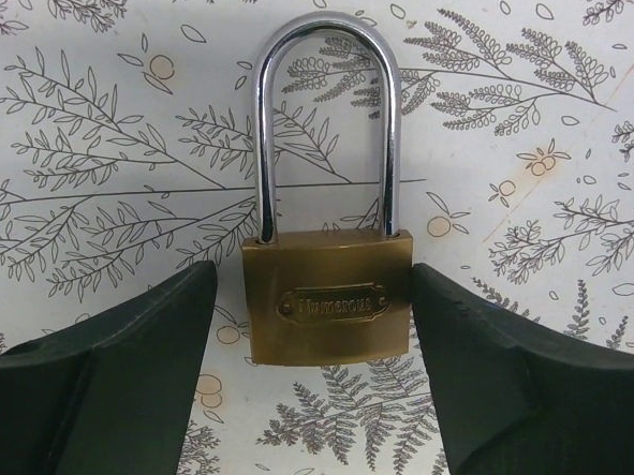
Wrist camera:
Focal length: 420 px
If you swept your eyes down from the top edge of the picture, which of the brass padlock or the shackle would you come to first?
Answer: the shackle
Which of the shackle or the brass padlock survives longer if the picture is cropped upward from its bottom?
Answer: the shackle
